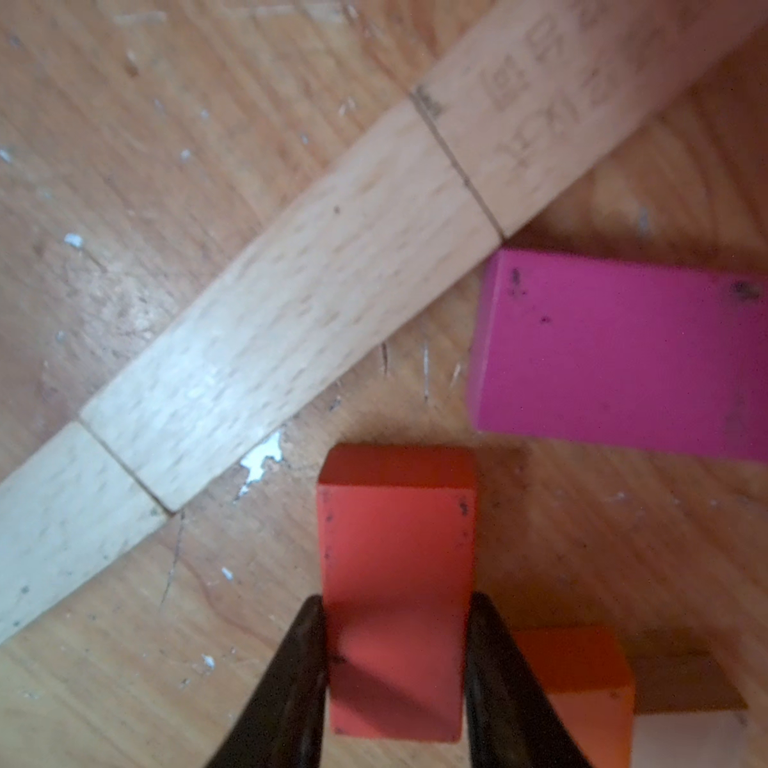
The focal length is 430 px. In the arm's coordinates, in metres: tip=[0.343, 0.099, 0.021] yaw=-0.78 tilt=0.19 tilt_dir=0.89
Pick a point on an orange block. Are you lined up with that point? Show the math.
Orange block: pixel (573, 678)
Going straight down, the gripper lands at: (401, 620)
Offset right in the image: about 0.037 m
Offset up in the image: about -0.008 m
Image right, in the arm's axes = (cos(yaw), sin(yaw)) = (cos(-0.78), sin(-0.78)) = (0.711, -0.703)
Image up, in the arm's axes = (-sin(yaw), cos(yaw)) = (0.703, 0.711)
Move = offset right * image right + offset up * image up = 0.037 * (0.711, -0.703) + (-0.008) * (0.703, 0.711) = (0.021, -0.032) m
Target = tip + move = (0.343, 0.099) + (0.021, -0.032) = (0.364, 0.067) m
Length of the move = sqrt(0.021^2 + (-0.032)^2) = 0.038 m
Lined up (within 0.02 m)? 0.038 >= 0.02, so no
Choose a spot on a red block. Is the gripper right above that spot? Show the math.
Red block: pixel (393, 532)
Going straight down, the gripper lands at: (401, 620)
Offset right in the image: about -0.001 m
Offset up in the image: about 0.027 m
Image right, in the arm's axes = (cos(yaw), sin(yaw)) = (cos(-0.78), sin(-0.78)) = (0.711, -0.703)
Image up, in the arm's axes = (-sin(yaw), cos(yaw)) = (0.703, 0.711)
Move = offset right * image right + offset up * image up = -0.001 * (0.711, -0.703) + 0.027 * (0.703, 0.711) = (0.018, 0.020) m
Target = tip + move = (0.343, 0.099) + (0.018, 0.020) = (0.361, 0.119) m
Length of the move = sqrt(0.018^2 + 0.020^2) = 0.027 m
Lined up (within 0.02 m)? 0.027 >= 0.02, so no
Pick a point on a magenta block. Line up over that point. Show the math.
Magenta block: pixel (673, 352)
Going straight down, the gripper lands at: (401, 620)
Offset right in the image: about 0.044 m
Offset up in the image: about 0.059 m
Image right, in the arm's axes = (cos(yaw), sin(yaw)) = (cos(-0.78), sin(-0.78)) = (0.711, -0.703)
Image up, in the arm's axes = (-sin(yaw), cos(yaw)) = (0.703, 0.711)
Move = offset right * image right + offset up * image up = 0.044 * (0.711, -0.703) + 0.059 * (0.703, 0.711) = (0.073, 0.011) m
Target = tip + move = (0.343, 0.099) + (0.073, 0.011) = (0.416, 0.110) m
Length of the move = sqrt(0.073^2 + 0.011^2) = 0.074 m
Lined up to begin with (within 0.02 m)? 0.074 >= 0.02, so no
